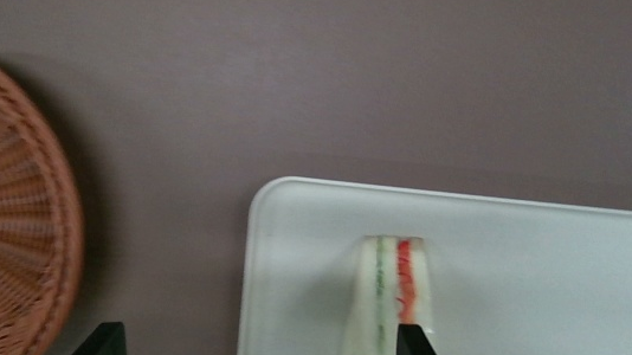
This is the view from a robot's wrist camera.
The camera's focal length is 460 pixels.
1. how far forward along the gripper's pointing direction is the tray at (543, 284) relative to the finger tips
20.2 centimeters
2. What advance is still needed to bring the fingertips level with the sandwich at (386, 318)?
15.1 centimeters
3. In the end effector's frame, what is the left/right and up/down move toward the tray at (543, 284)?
21.4 centimeters right / 6.6 centimeters down
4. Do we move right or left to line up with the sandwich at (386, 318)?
right
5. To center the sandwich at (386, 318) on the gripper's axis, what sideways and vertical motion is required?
7.5 centimeters right / 7.0 centimeters down
